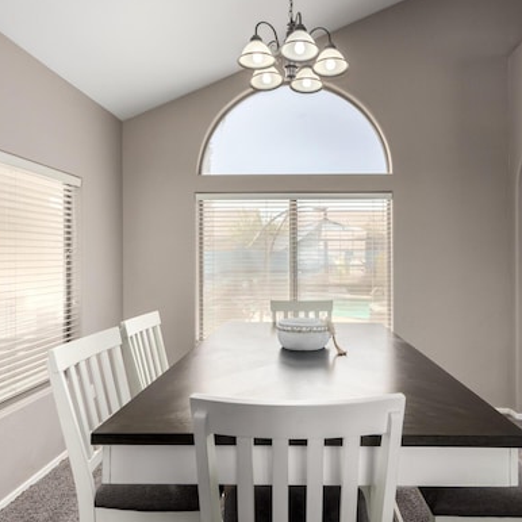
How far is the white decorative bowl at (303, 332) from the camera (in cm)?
208.2
